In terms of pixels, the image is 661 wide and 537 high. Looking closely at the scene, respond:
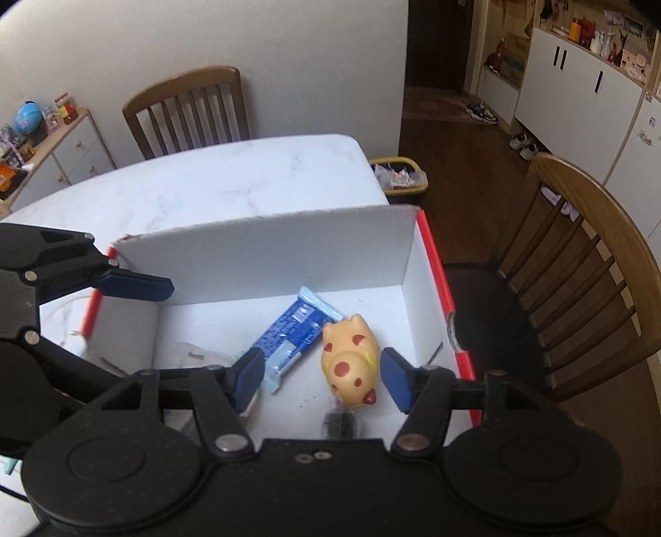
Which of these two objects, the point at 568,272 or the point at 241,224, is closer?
the point at 241,224

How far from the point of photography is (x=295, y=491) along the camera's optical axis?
0.043m

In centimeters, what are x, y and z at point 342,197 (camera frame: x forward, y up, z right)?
(40.7, 11.5, 2.5)

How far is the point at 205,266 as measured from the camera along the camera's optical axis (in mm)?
274

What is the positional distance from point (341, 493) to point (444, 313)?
0.165 meters

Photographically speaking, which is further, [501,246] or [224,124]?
[224,124]

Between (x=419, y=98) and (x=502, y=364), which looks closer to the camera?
(x=502, y=364)

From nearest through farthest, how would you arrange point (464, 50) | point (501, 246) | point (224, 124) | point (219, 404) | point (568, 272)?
point (219, 404) < point (568, 272) < point (501, 246) < point (224, 124) < point (464, 50)

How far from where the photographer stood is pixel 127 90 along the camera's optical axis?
2.761ft

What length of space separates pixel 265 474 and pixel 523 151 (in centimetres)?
242.5

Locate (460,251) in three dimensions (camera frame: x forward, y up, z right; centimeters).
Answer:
(132.5, 14.3, 63.4)

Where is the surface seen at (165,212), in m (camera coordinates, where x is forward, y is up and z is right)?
(0.419, 0.107, -0.242)

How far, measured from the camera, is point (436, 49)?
2.013 metres

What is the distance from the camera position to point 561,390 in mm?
492

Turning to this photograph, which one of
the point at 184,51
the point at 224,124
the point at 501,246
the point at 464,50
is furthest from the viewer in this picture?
the point at 464,50

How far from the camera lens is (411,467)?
4.8 centimetres

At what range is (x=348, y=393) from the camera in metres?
0.213

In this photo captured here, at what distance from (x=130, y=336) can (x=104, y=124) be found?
4.069ft

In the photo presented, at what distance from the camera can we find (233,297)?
12.43 inches

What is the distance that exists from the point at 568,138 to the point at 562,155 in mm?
131

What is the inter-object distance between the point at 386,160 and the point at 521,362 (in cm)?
97.3

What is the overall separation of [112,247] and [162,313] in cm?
10.5

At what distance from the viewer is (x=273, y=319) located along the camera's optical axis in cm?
30.6
